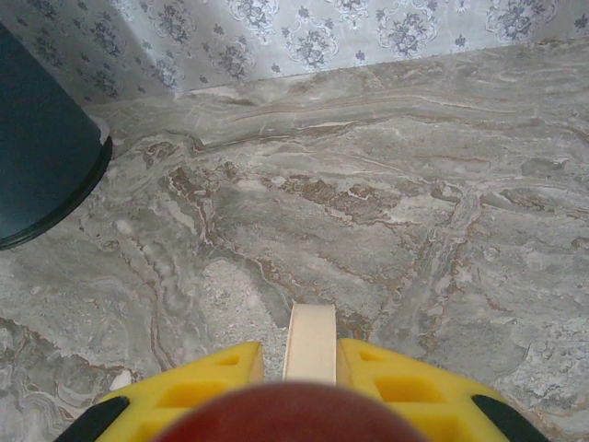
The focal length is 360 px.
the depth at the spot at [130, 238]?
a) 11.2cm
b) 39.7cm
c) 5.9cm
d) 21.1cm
b
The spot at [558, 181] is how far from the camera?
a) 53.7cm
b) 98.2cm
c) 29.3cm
c
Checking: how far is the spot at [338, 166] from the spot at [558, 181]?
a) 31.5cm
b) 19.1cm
b
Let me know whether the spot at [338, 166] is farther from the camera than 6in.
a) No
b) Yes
b
